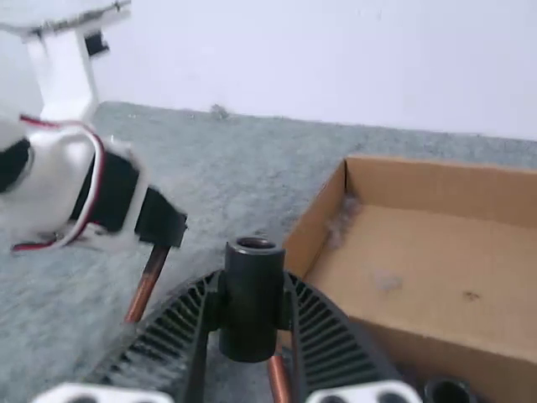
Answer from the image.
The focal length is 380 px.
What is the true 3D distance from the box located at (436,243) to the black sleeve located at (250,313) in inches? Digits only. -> 7.6
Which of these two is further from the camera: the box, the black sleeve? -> box
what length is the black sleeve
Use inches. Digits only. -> 1.5
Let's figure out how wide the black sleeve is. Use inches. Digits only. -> 0.7
